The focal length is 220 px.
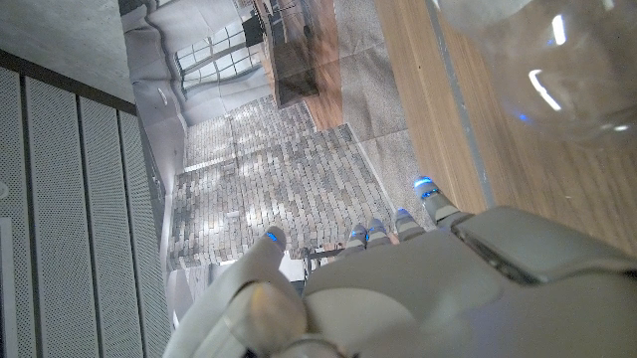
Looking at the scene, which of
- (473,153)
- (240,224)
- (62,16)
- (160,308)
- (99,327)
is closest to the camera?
(473,153)

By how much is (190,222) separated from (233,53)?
500mm

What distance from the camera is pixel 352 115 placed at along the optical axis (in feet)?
1.874

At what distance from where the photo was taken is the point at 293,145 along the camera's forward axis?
61.3cm

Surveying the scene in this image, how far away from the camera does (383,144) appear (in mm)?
550

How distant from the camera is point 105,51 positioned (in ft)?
3.554

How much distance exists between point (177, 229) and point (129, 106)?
4.185 feet

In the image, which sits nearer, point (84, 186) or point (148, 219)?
point (84, 186)

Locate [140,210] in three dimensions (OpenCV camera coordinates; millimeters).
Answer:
(-1145, 119, 1414)

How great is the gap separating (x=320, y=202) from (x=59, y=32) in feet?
4.497

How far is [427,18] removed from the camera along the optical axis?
0.277 metres

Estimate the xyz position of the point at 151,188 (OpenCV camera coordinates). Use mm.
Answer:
(-562, -5, 738)

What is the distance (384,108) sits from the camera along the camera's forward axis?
0.551m

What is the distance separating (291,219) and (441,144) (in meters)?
0.410

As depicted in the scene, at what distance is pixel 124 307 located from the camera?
1.228 m

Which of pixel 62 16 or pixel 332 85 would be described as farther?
pixel 62 16

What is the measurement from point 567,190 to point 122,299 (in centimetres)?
175.2

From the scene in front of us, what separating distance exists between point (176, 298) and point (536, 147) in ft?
2.915

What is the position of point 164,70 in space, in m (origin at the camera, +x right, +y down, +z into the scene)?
(-0.516, -0.367, 0.734)

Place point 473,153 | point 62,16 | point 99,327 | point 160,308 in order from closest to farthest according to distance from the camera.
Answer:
1. point 473,153
2. point 62,16
3. point 99,327
4. point 160,308

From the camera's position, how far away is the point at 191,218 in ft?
2.283

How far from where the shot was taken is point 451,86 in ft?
0.839
